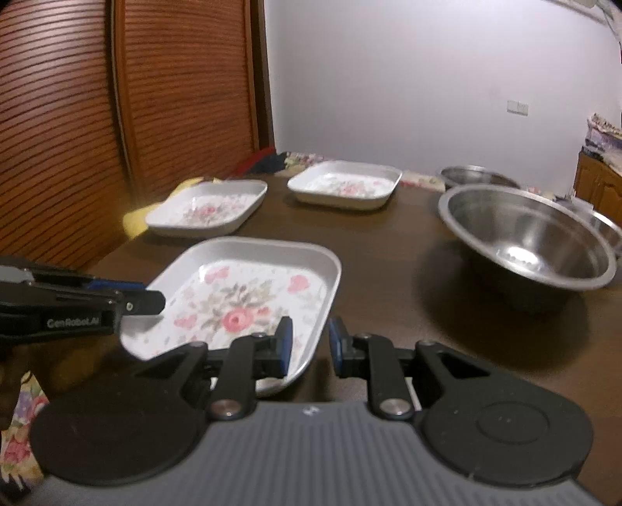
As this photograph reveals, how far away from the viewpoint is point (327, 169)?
1.552 feet

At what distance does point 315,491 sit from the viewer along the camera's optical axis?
0.035 metres

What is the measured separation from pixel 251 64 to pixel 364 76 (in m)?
1.057

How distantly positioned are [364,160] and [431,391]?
2266 mm

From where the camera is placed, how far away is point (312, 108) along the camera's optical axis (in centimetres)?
209.2

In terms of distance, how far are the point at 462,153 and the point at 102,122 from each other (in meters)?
2.132

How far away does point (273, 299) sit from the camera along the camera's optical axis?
0.191 metres

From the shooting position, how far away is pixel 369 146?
2084 millimetres

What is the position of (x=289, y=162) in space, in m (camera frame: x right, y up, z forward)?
(-0.124, 0.487, 1.430)

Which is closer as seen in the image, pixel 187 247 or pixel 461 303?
pixel 461 303

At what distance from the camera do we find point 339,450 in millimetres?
45

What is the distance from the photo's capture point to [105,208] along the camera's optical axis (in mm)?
696

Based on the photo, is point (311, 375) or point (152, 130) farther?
point (152, 130)

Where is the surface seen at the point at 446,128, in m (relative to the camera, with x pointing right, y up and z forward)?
(0.963, 0.927, 1.772)

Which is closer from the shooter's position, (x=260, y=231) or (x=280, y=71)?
(x=260, y=231)

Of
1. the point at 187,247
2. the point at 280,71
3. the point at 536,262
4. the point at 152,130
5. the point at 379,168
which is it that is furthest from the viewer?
the point at 280,71

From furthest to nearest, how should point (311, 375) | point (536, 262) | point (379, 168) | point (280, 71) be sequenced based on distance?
point (280, 71) > point (379, 168) > point (536, 262) > point (311, 375)

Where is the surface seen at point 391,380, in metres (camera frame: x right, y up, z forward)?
(0.020, -0.032, 0.068)

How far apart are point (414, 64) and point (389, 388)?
2.195 meters

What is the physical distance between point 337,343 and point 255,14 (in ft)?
4.965

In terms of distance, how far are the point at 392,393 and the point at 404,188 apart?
0.390 metres

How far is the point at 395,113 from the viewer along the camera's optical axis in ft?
6.121

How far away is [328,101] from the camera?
6.609ft
